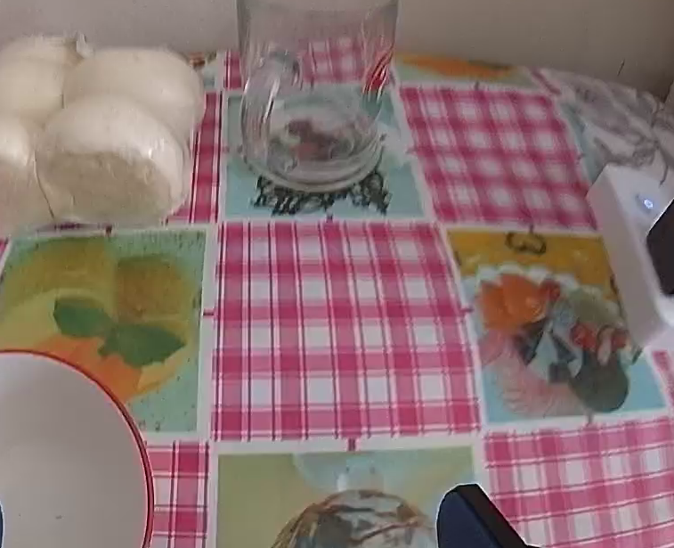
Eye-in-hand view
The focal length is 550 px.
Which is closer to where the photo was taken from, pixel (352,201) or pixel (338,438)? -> pixel (338,438)
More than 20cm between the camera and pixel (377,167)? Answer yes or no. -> yes
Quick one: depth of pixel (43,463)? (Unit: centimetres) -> 19.8
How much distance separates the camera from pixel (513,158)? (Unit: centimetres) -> 35.5
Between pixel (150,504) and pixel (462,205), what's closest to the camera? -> pixel (150,504)
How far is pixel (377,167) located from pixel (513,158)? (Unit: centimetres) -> 9.9
